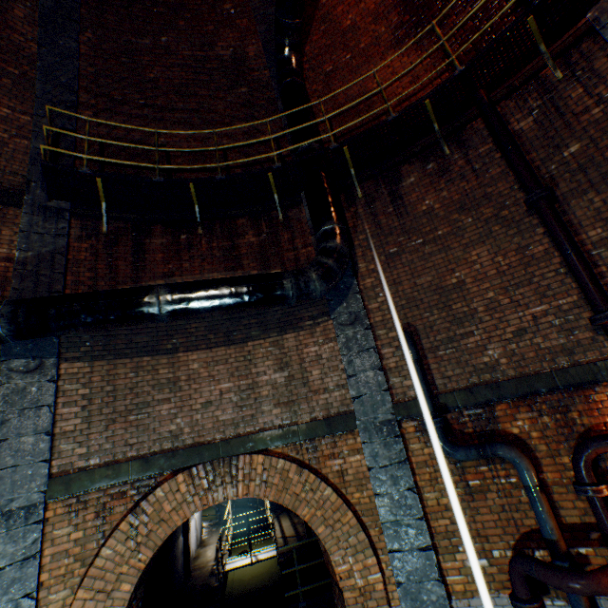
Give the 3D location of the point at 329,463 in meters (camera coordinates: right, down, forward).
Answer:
(0.44, 2.78, 5.32)

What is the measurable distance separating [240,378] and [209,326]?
4.07 feet

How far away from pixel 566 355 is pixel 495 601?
12.0 ft

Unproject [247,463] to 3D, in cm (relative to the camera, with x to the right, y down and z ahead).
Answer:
(-97, 272, 520)

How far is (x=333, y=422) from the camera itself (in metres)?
5.44

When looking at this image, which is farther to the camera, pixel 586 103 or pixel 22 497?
pixel 586 103

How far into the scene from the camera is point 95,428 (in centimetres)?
494

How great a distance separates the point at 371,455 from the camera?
16.7 ft

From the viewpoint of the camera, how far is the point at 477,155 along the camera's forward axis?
18.9ft

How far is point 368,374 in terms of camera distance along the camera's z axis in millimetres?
5496

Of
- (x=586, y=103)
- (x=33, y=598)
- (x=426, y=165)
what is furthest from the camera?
(x=426, y=165)

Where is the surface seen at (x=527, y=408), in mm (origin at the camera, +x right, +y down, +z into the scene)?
(3427, 1608, 4656)

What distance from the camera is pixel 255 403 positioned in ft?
18.7

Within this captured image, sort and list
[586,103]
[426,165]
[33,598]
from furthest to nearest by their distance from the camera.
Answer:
[426,165] > [586,103] > [33,598]

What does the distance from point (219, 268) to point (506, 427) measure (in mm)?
5994

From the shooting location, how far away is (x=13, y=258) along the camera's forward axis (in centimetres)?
532

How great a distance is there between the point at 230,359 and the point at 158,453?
1937 millimetres

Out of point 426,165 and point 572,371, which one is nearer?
point 572,371

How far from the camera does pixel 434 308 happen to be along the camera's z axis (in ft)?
18.4

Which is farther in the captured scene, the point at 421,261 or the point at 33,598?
the point at 421,261

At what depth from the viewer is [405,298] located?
19.2 ft

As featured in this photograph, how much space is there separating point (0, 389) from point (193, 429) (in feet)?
9.25

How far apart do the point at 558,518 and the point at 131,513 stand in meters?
6.16
